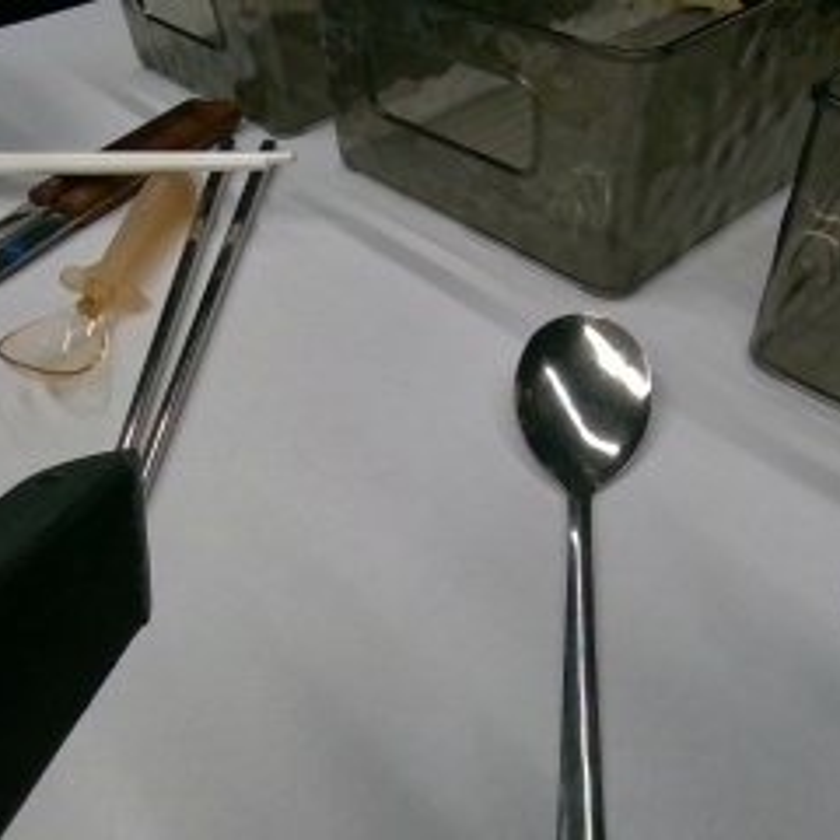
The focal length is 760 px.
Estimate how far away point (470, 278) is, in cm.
25.8
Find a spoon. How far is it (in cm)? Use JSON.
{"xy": [54, 348], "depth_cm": 24.9}
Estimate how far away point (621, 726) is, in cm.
14.9
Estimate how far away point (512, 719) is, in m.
0.152
